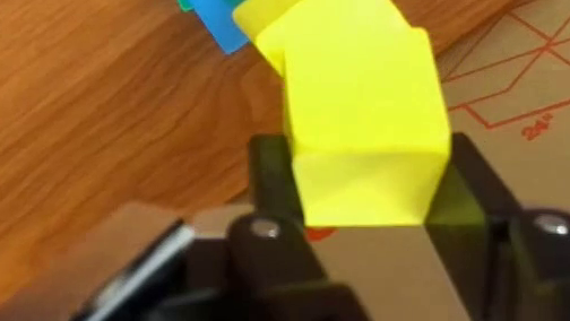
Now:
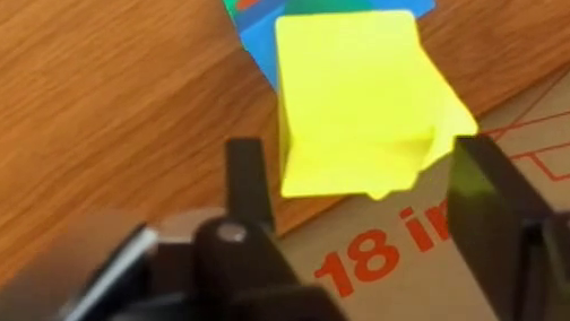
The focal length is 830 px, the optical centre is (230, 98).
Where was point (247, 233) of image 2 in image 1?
on the gripper
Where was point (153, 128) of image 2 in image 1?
[90, 100]
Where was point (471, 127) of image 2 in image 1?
moved
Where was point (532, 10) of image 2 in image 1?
out of view
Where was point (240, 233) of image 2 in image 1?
on the gripper
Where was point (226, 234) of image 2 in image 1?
on the gripper
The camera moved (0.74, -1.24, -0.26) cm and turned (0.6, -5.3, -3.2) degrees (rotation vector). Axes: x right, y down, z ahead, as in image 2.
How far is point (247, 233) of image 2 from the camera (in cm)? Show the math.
Match in image 1: it moves with the camera, so can't triangulate
Estimated depth ~ 12.5 cm
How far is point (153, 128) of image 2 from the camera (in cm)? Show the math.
Match in image 1: (90, 100)
Lens distortion: small
Corrected for the turn = (90, 100) rotated by (-0.6, 5.3, 3.2) degrees = (168, 103)
Parallax in y = 103 - 128 = -25 px
Pixels from centre = 103 - 98 = 5 px
Depth = (focal length * move down - pixels from centre * move ahead) / parallax = (830 * (-1.24) - 5 * (-0.26)) / (-25) = (-1029.2 - (-1.3)) / (-25) = -1027.9 / (-25) = 41.1 cm
